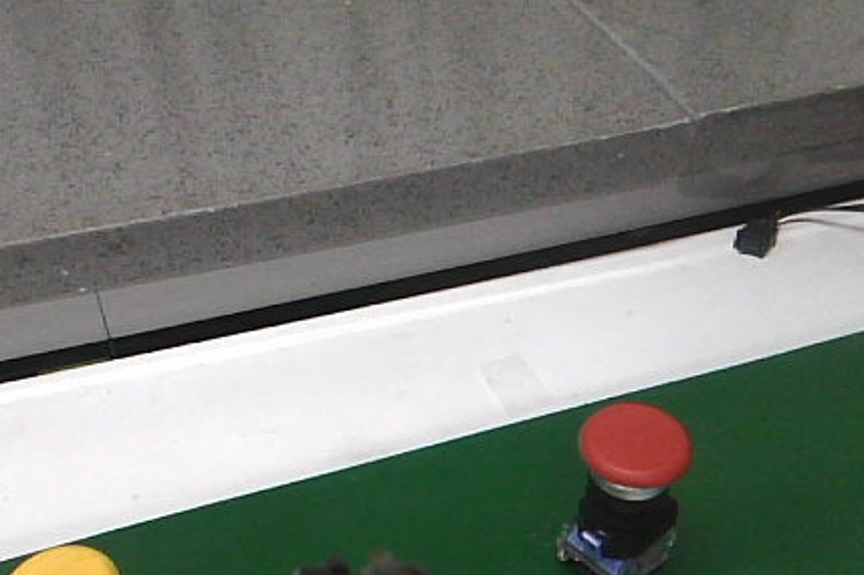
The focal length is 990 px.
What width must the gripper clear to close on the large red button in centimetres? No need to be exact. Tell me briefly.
Side to side, the width of the large red button is about 4 centimetres.
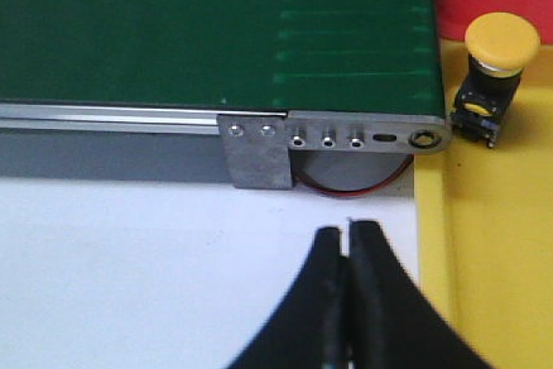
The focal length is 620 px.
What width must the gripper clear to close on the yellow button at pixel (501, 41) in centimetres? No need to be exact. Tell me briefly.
Side to side, the width of the yellow button at pixel (501, 41) is about 4 centimetres.
